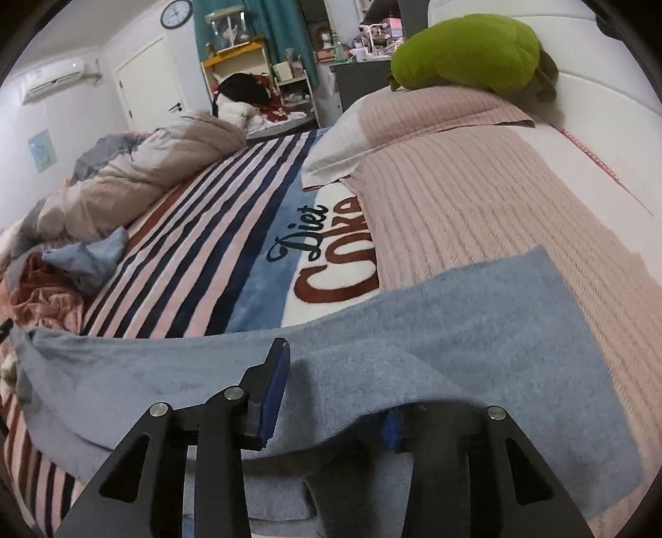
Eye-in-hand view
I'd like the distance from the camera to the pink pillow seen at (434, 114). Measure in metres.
Roughly 0.329 metres
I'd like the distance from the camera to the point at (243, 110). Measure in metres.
Roughly 1.304 metres
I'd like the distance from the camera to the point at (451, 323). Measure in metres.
Roughly 0.143 metres
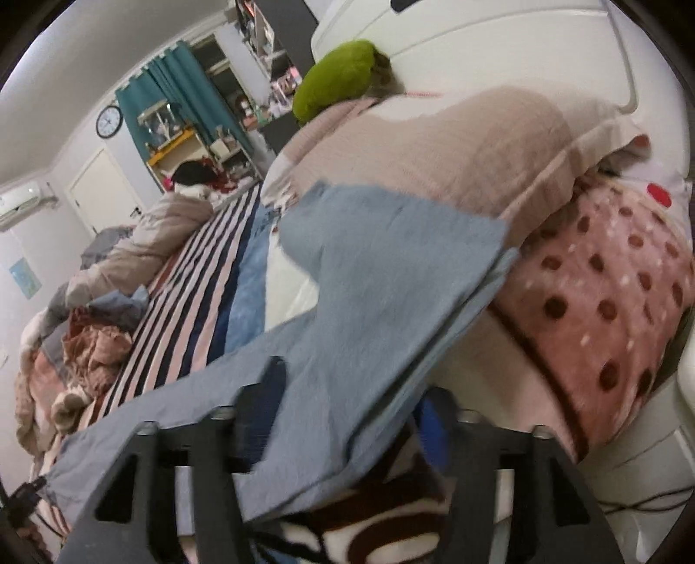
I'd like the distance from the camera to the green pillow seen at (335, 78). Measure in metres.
Roughly 0.559 metres
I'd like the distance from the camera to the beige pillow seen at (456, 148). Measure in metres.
Roughly 0.174 metres
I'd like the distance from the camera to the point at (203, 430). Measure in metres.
Roughly 0.067 metres
